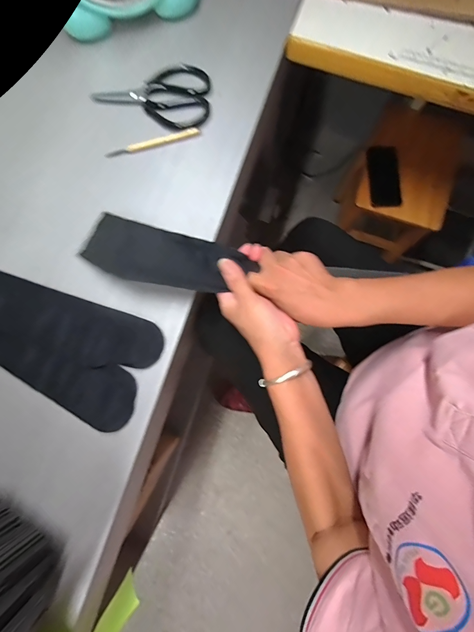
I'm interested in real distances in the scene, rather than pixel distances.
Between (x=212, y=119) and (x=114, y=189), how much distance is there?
184 millimetres

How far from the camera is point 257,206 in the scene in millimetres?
1026

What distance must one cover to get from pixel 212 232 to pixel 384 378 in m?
0.312

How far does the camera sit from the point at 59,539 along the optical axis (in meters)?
0.371

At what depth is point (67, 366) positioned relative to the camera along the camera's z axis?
0.399 m

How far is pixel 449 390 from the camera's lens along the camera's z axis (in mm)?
263

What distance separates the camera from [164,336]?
0.416 m

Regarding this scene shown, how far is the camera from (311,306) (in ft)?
1.151

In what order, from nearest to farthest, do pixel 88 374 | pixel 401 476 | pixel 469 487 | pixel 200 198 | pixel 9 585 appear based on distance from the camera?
pixel 469 487 → pixel 401 476 → pixel 9 585 → pixel 88 374 → pixel 200 198

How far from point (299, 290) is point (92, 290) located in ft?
0.932

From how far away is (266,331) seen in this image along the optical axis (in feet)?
1.108

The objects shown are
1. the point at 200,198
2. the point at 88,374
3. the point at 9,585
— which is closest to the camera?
the point at 9,585

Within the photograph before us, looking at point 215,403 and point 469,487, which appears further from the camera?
point 215,403

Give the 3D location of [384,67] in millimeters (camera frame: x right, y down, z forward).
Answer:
(231, -390, 478)

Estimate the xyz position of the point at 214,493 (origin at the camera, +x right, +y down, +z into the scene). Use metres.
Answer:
(-0.078, 0.604, 1.036)

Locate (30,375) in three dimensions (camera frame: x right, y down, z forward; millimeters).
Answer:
(-266, 76, 392)

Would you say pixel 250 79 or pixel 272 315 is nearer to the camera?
pixel 272 315

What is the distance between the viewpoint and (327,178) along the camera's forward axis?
1.181 meters

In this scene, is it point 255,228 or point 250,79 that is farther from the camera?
point 255,228

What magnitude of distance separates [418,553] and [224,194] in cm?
45.1

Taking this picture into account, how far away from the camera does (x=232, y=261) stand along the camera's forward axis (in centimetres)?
36.4

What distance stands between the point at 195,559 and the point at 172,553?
0.261 ft

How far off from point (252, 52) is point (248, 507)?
4.001 ft
